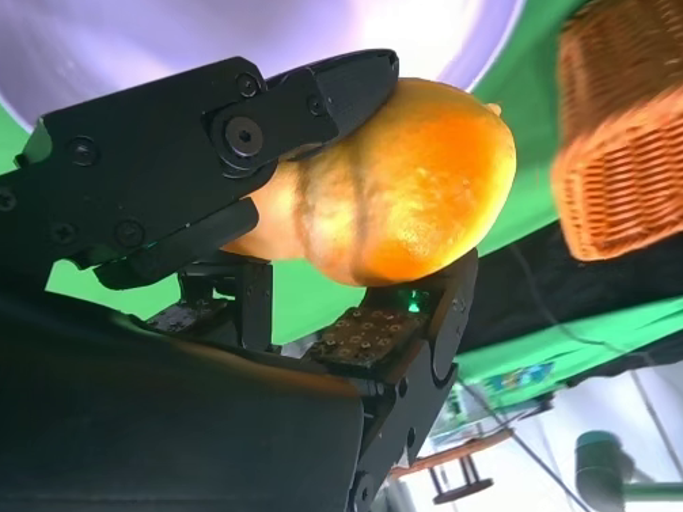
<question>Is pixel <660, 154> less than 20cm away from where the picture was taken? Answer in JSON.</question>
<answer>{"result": false}</answer>
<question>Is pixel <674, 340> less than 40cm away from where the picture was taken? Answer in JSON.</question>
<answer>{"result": false}</answer>
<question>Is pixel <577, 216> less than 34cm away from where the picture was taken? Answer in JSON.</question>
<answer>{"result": true}</answer>
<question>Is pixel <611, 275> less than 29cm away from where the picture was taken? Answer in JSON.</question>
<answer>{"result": false}</answer>
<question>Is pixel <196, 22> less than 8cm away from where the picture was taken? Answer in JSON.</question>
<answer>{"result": false}</answer>
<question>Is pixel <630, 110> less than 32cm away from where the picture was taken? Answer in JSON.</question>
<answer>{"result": true}</answer>
